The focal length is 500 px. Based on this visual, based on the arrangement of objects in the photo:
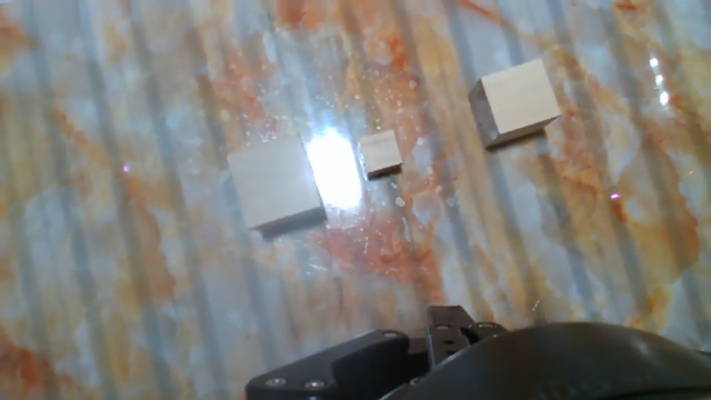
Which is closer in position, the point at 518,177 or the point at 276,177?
the point at 276,177

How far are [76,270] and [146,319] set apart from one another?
7.3cm

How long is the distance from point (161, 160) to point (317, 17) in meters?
0.185

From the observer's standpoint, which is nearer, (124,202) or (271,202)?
(271,202)

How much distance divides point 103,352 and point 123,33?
0.275m

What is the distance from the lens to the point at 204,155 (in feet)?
1.431

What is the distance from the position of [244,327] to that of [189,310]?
4.9 centimetres

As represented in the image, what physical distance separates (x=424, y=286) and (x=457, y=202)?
0.077 m

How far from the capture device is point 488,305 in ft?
1.407

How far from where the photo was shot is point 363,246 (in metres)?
0.431

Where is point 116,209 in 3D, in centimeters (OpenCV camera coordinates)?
(-21.1, 0.6, 43.1)

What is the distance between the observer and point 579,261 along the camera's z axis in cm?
43.3

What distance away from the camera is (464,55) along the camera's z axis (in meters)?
0.447

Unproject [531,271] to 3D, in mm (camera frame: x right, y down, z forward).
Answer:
(145, 60, 432)

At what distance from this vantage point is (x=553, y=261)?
433 millimetres

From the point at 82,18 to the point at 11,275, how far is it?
0.755 feet

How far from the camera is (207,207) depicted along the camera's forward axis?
432 millimetres

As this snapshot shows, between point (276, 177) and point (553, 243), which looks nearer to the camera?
point (276, 177)

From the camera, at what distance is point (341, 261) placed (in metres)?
0.430

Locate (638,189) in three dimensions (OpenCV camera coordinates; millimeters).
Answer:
(240, -11, 439)

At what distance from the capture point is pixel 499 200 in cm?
43.6
